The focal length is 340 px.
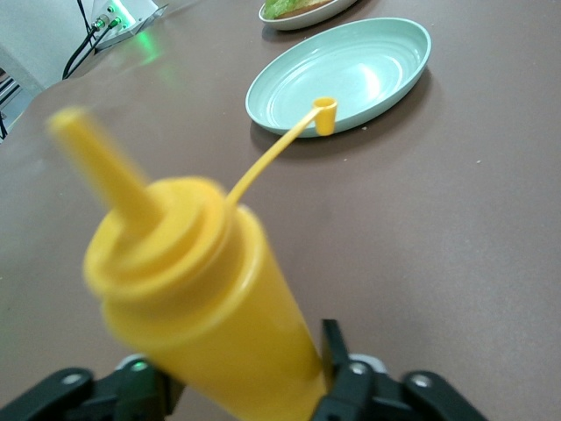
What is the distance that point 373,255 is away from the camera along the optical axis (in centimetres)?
22.9

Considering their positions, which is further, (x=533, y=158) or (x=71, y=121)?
(x=533, y=158)

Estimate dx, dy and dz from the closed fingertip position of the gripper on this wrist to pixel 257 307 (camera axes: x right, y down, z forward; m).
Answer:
(0.004, -0.036, -0.078)

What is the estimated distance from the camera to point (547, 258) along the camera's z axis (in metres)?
0.186

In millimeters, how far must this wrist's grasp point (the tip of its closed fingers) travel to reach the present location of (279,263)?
93

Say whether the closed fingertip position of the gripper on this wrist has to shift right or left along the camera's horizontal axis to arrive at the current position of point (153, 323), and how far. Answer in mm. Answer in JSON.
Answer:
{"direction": "left", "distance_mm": 19}

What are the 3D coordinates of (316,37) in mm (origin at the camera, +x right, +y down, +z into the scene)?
(43, -220, 425)

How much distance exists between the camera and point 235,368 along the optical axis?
0.096m

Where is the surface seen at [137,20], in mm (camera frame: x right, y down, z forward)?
(-454, -597, 1048)

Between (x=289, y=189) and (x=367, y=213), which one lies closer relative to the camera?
(x=367, y=213)

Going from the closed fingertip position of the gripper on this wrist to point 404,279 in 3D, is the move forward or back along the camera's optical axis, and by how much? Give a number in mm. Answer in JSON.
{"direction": "forward", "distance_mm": 46}

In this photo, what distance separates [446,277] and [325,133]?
0.467 ft

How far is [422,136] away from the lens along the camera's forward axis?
28.1cm

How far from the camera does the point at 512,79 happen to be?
0.930ft

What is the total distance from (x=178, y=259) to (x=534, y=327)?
7.16 inches

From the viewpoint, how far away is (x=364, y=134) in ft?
1.017

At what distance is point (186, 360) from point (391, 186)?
0.213 meters

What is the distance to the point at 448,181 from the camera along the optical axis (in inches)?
9.57

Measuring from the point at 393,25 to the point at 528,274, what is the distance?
307 mm

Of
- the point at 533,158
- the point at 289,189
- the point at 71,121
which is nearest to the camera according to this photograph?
the point at 71,121

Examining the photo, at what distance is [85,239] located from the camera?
14.98 inches

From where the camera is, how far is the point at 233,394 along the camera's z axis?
0.108 m

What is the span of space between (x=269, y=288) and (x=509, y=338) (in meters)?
0.147

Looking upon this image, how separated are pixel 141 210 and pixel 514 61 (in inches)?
13.68

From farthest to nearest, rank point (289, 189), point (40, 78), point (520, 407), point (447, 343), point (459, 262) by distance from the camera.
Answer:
1. point (40, 78)
2. point (289, 189)
3. point (459, 262)
4. point (447, 343)
5. point (520, 407)

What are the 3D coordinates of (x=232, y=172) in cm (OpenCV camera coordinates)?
(-5.2, -4.1, 35.2)

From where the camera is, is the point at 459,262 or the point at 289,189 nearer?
the point at 459,262
